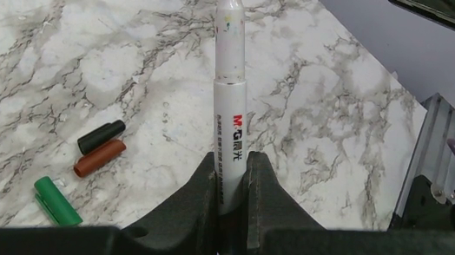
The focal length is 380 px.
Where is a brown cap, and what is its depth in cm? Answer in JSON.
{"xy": [111, 148], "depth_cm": 30.0}
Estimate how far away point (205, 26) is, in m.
0.446
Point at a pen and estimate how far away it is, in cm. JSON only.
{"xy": [228, 85], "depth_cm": 10.8}
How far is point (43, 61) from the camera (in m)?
0.318
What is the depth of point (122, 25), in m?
0.382
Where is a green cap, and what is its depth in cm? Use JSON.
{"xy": [57, 208], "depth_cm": 25.9}
